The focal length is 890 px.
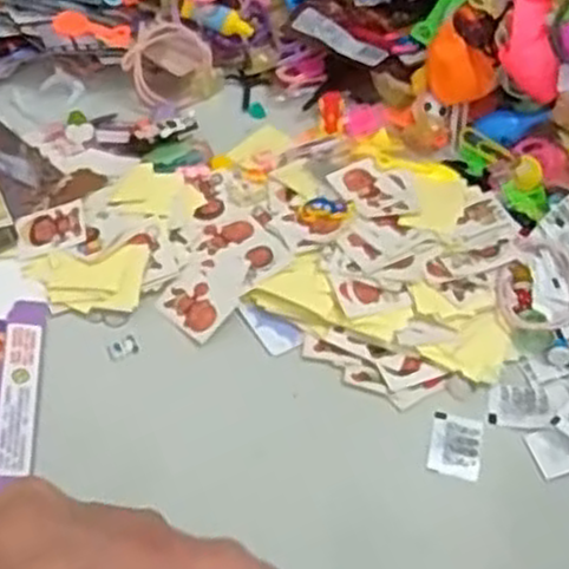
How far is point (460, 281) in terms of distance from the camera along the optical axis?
467mm

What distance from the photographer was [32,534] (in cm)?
25.6

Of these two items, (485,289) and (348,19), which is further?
(348,19)

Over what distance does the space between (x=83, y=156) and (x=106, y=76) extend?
0.08 meters

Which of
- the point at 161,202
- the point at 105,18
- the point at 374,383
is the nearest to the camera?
the point at 374,383

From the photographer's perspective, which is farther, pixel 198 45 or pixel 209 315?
pixel 198 45

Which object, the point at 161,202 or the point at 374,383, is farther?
the point at 161,202

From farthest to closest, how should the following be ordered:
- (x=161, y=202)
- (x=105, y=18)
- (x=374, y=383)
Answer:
(x=105, y=18), (x=161, y=202), (x=374, y=383)

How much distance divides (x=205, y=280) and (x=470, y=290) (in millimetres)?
137

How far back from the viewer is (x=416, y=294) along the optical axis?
46.1cm

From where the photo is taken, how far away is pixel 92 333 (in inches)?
18.11

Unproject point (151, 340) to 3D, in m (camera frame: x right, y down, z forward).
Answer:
(-0.069, 0.029, 0.459)

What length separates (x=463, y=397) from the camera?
0.44 metres

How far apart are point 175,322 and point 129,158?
0.396 ft

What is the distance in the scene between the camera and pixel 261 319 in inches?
18.27

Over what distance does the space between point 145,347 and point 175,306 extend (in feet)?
0.09

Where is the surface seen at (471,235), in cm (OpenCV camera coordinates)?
(9.9, -2.6, 48.0)

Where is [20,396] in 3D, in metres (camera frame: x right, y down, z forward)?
(-0.130, 0.055, 0.433)

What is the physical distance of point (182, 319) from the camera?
1.528 feet

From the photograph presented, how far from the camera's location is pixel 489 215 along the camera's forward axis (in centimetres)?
49.0

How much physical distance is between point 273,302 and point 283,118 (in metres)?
0.16

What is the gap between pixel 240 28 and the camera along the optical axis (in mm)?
595

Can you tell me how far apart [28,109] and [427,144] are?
25.8 centimetres
